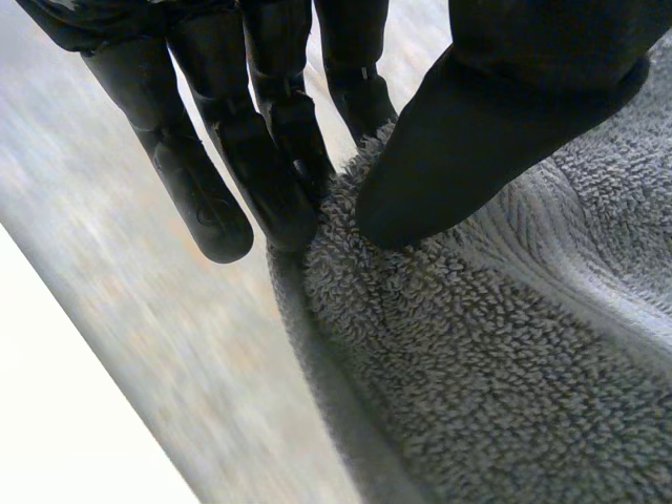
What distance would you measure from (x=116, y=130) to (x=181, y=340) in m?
0.372

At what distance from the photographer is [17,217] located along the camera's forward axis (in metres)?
0.663

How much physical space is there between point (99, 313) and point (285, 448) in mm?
360

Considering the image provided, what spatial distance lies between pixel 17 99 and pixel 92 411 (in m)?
0.533

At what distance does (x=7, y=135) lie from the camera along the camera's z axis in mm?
681

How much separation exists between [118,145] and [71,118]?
0.094 m

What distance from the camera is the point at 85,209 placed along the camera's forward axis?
668 millimetres

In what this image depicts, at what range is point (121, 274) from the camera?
656 millimetres

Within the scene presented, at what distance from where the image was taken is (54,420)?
0.578m

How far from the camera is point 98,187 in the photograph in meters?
0.674

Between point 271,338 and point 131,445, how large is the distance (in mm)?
251

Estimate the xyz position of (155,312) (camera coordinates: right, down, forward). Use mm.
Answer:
(-286, 90, 649)

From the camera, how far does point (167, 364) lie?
0.640 metres

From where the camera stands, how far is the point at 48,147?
0.681m

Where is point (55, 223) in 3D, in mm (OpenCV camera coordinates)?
(-458, -53, 664)

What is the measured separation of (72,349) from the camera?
627 millimetres

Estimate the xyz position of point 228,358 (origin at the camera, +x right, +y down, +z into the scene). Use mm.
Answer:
(-170, 161, 643)

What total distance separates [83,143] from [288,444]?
0.595 metres
